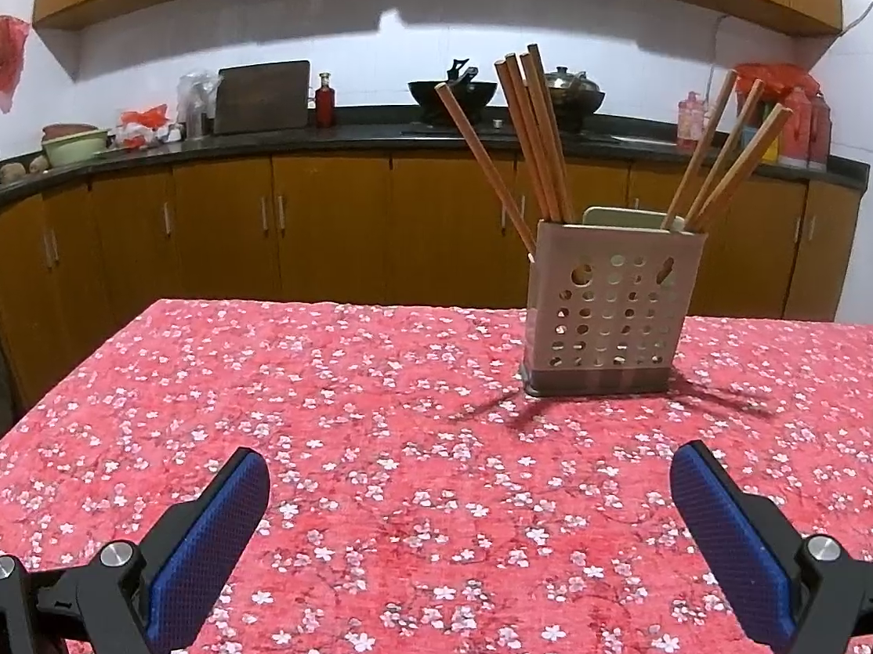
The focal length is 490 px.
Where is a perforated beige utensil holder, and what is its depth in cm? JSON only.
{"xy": [609, 280], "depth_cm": 34.9}
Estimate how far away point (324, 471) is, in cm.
28.8
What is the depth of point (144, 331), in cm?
44.1
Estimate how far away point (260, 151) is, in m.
1.332
